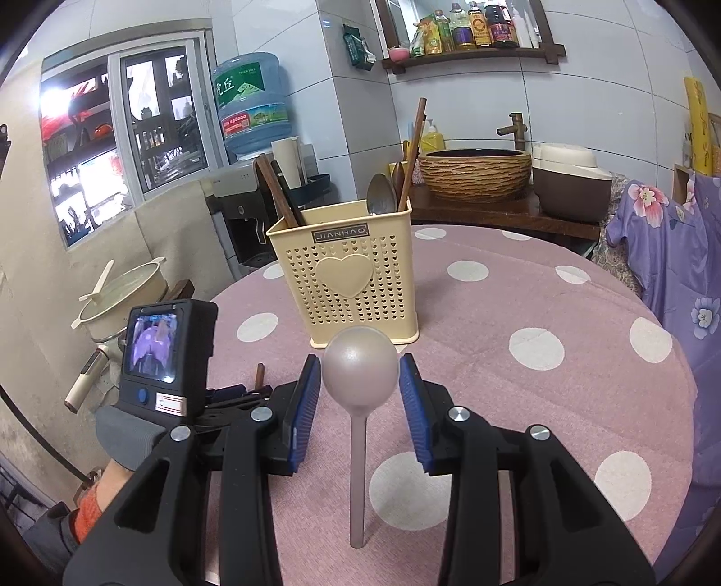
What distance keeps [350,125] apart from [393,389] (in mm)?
968

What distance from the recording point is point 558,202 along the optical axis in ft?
1.714

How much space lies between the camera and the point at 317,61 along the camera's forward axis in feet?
2.334

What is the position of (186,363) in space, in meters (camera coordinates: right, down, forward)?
(-0.102, 0.042, 0.137)

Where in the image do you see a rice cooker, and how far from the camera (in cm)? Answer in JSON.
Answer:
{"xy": [572, 180], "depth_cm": 45.8}

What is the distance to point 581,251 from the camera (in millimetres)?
564

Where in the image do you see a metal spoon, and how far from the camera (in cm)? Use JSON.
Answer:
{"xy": [381, 193], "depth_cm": 28.0}

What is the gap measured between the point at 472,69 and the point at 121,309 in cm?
138.5

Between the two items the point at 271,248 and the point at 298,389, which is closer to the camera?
the point at 298,389

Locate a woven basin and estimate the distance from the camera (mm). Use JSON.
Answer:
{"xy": [473, 171], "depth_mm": 657}

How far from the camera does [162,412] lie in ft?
0.392

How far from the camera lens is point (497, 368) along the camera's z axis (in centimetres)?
25.1

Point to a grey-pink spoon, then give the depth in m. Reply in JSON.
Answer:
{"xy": [360, 374], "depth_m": 0.118}

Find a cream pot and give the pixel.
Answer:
(126, 288)

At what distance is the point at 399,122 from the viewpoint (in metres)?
1.079

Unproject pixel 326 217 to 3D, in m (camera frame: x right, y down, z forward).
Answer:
(-0.038, -0.085, 0.309)

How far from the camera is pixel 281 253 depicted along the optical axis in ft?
0.875

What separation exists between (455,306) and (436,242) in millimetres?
224

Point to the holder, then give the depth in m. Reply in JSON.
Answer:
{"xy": [347, 275], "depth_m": 0.273}

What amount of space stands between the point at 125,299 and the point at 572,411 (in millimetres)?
777

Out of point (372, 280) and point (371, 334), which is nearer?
point (371, 334)

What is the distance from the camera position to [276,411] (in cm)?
8.1

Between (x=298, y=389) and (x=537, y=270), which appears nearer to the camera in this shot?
(x=298, y=389)
